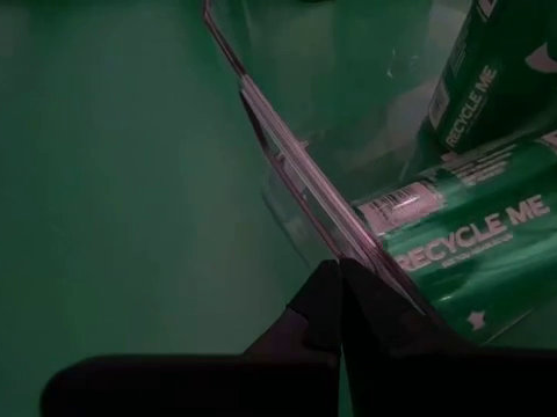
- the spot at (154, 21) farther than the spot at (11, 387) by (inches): 4.8
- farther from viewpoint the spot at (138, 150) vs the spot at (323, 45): spot at (323, 45)
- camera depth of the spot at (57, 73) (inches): 10.1
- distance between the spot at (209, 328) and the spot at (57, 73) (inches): 8.0
